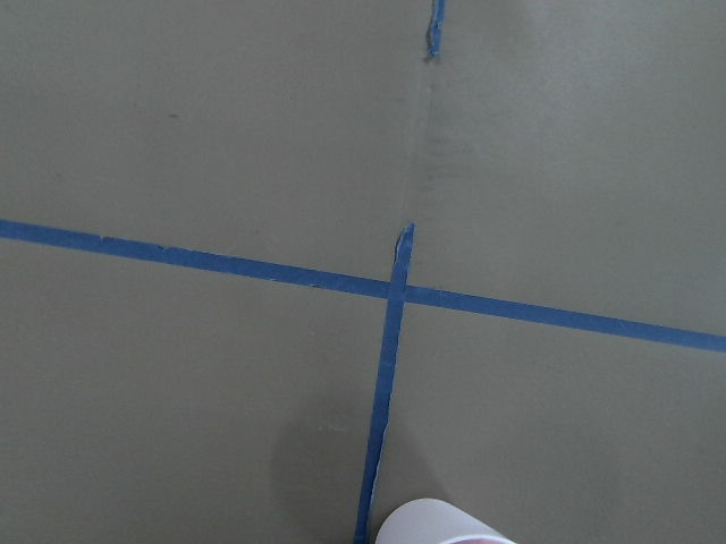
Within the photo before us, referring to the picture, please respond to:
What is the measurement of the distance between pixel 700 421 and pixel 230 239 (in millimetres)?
307

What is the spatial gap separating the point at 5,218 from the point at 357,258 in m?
0.194

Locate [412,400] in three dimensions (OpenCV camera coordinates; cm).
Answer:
(2.8, 7.3, 30.5)

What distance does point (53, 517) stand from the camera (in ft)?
0.897

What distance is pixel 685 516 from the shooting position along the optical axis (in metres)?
0.319

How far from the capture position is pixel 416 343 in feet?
1.013

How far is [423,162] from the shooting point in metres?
0.321

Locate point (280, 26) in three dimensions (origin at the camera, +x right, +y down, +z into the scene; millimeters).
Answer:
(-50, -150, 318)

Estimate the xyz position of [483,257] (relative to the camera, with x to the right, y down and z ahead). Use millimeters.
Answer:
(73, -10, 320)

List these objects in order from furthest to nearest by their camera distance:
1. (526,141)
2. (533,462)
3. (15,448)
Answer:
(526,141)
(533,462)
(15,448)

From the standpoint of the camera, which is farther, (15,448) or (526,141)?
(526,141)

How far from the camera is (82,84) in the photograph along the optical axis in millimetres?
299

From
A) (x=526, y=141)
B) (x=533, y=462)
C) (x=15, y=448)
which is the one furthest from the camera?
(x=526, y=141)

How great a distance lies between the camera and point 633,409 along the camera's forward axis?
1.057ft

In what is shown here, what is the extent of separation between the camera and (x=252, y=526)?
0.938 feet

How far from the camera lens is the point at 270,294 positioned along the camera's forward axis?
0.986 feet

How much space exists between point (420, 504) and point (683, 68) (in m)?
0.328

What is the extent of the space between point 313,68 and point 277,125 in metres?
0.042

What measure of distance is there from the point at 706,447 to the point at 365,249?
0.802 ft

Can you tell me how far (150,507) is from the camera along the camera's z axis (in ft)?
0.919

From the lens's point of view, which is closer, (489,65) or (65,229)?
(65,229)

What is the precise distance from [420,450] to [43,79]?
0.300 metres

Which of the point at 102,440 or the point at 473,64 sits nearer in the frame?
the point at 102,440
